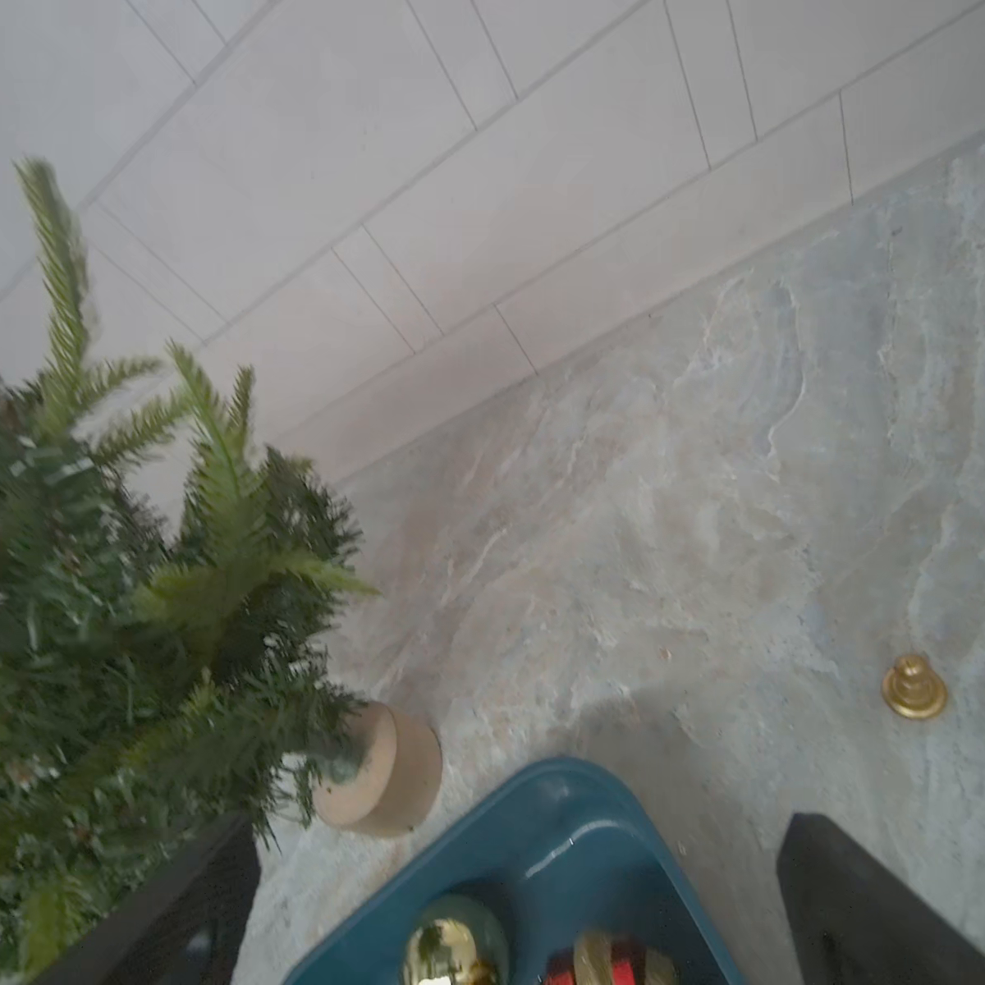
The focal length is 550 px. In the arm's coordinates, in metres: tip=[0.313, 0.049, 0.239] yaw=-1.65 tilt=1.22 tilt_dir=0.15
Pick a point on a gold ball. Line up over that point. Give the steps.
Gold ball: at (453, 943)
Going straight down, the gripper lands at: (794, 943)
Gap right in the image ~ -0.156 m
Gap up in the image ~ 0.002 m
Image right, in the arm's axes = (cos(yaw), sin(yaw)) = (cos(-1.65), sin(-1.65)) = (-0.079, -0.997)
Image up, in the arm's axes = (-sin(yaw), cos(yaw)) = (0.997, -0.079)
Move = gap right * image right + gap up * image up = -0.156 * (-0.079, -0.997) + 0.002 * (0.997, -0.079) = (0.014, 0.155) m
Goal = tip + move = (0.313, 0.049) + (0.014, 0.155) = (0.327, 0.204) m
Distance to move = sqrt(0.014**2 + 0.155**2) = 0.156 m
Lined up before the move (within 0.02 m)? 0.156 >= 0.02, so no
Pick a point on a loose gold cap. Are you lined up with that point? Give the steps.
Loose gold cap: at (913, 685)
Going straight down, the gripper lands at: (794, 943)
Gap right in the image ~ 0.081 m
Gap up in the image ~ 0.087 m
Image right, in the arm's axes = (cos(yaw), sin(yaw)) = (cos(-1.65), sin(-1.65)) = (-0.079, -0.997)
Image up, in the arm's axes = (-sin(yaw), cos(yaw)) = (0.997, -0.079)
Move = gap right * image right + gap up * image up = 0.081 * (-0.079, -0.997) + 0.087 * (0.997, -0.079) = (0.080, -0.088) m
Goal = tip + move = (0.313, 0.049) + (0.080, -0.088) = (0.393, -0.039) m
Distance to move = sqrt(0.080**2 + (-0.088)**2) = 0.119 m
Lined up (within 0.02 m)? 0.119 >= 0.02, so no
